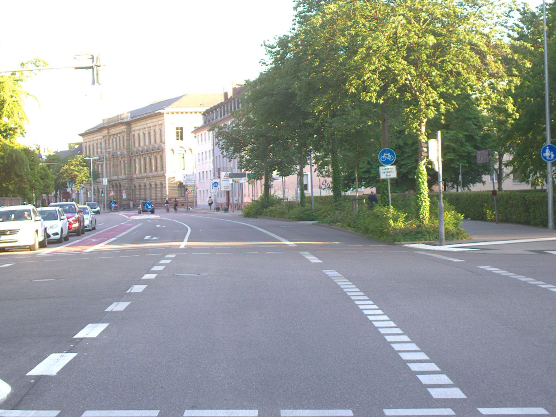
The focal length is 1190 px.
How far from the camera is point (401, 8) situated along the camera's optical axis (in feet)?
123

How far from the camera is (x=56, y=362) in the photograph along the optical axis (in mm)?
11095

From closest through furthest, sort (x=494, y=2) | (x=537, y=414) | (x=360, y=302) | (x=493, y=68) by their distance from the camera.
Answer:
(x=537, y=414)
(x=360, y=302)
(x=494, y=2)
(x=493, y=68)

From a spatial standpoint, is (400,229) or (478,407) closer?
(478,407)

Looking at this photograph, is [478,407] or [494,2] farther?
[494,2]

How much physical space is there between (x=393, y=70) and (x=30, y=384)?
2966cm

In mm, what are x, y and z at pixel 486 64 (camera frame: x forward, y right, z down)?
(36635, 6410, -4416)

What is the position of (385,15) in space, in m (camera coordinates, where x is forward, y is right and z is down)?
(35.72, 3.22, -5.76)

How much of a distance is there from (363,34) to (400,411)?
29.3 metres

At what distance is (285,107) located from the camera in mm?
59227

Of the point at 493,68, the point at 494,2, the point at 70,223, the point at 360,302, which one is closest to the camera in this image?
the point at 360,302

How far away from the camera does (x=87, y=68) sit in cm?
3492

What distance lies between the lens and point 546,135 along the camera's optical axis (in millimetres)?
46217

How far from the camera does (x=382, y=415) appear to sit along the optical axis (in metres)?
8.37

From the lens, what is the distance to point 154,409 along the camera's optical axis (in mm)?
8732

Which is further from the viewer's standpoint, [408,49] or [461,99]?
[461,99]

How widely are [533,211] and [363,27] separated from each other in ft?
37.4

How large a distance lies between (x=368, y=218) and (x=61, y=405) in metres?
41.0

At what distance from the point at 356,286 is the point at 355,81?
19.9m

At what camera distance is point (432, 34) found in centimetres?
3725

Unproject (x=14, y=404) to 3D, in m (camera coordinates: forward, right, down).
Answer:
(8.83, -1.95, 1.44)

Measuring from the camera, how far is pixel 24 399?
9071mm

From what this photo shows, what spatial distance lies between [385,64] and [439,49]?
1.78 m
